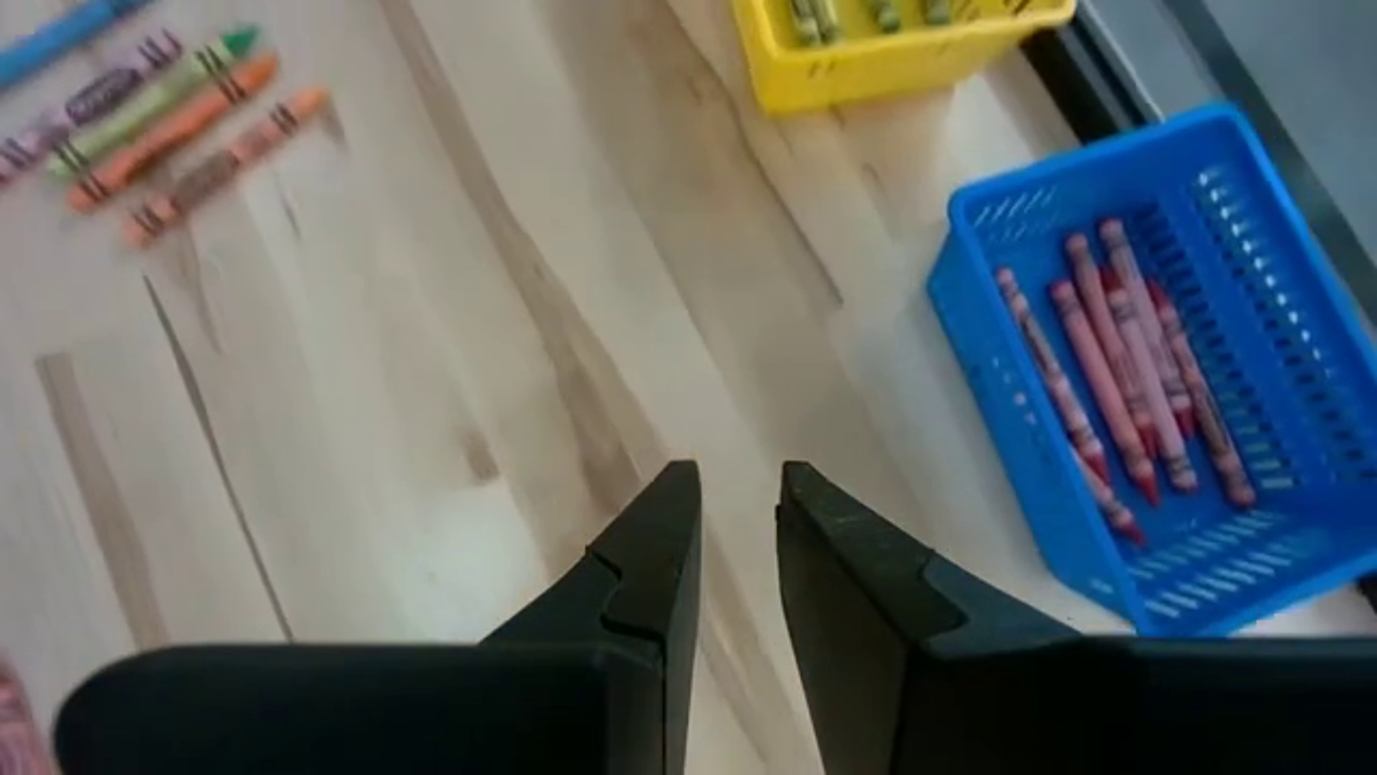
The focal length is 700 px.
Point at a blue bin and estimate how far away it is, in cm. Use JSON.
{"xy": [1177, 175], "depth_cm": 25.4}
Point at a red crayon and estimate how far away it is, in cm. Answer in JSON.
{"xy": [1063, 291], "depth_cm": 27.1}
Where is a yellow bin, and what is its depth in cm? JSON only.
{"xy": [872, 65], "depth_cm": 24.6}
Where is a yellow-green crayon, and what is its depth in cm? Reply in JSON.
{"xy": [207, 63], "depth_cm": 27.1}
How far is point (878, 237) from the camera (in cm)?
27.8
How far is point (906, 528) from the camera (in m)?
0.257
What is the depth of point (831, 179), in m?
0.282
